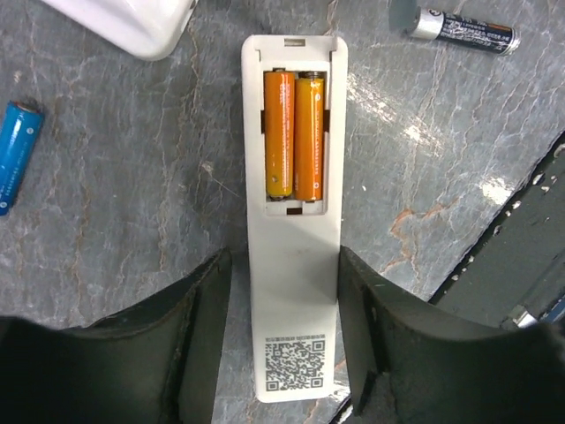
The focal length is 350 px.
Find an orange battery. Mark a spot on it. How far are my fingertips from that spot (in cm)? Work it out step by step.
Where the fingertips would meet: at (282, 258), depth ≈ 14.9 cm
Orange battery: at (279, 81), depth ≈ 11.4 cm
Forward = object depth - fingertip depth = 11.4 - 14.9 = -3.5 cm
Right of the fingertips ≈ 0.0 cm
Down from the fingertips ≈ -6.3 cm
Distance = √(forward² + right² + down²) = √((-3.5)² + 0.0² + (-6.3)²) = 7.2 cm
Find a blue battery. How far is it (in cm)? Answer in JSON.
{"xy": [22, 124], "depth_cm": 12.0}
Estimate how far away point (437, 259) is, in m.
0.164
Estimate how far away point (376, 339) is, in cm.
8.1
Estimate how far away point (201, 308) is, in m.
0.094
